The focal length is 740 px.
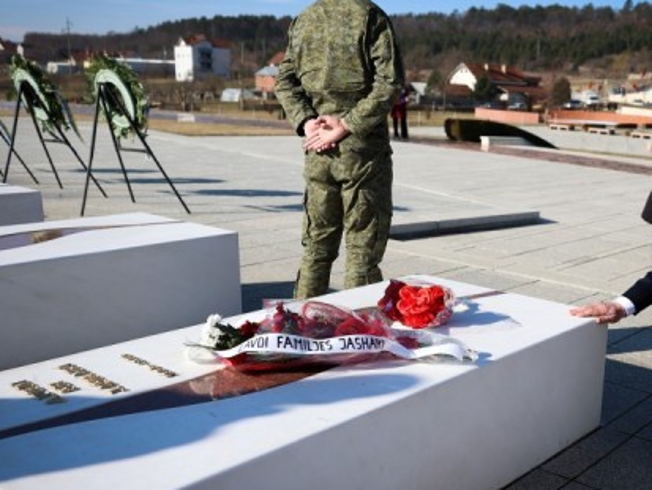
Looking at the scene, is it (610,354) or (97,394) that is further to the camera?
(610,354)

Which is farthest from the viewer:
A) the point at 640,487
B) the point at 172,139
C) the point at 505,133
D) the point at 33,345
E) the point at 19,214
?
the point at 505,133

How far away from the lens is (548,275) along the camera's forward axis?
6466mm

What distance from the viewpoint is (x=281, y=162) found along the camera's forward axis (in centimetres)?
1632

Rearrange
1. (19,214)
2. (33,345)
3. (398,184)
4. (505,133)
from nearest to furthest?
(33,345), (19,214), (398,184), (505,133)

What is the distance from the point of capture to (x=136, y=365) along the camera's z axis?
266 cm

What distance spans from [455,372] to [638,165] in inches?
734

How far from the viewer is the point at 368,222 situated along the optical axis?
4.04 metres

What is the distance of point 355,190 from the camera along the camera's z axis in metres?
4.01

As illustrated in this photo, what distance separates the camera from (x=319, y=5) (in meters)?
4.01

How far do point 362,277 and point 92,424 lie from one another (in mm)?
2155

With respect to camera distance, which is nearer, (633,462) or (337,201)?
(633,462)

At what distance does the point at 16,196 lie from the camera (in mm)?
6346

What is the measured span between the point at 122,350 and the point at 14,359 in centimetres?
154

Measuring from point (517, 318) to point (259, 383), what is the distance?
52.0 inches

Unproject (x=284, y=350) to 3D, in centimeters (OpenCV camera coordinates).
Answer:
(-14, 36, 256)

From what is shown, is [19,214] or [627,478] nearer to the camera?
[627,478]

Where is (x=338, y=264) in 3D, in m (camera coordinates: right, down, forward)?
(0.12, 0.18, 6.83)

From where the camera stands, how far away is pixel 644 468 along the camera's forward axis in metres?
3.05

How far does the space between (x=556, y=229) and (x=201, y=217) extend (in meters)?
4.30

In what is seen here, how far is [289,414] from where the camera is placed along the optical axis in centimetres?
223

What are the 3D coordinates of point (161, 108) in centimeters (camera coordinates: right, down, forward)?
(-1249, -1044, 5762)

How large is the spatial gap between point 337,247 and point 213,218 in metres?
4.66
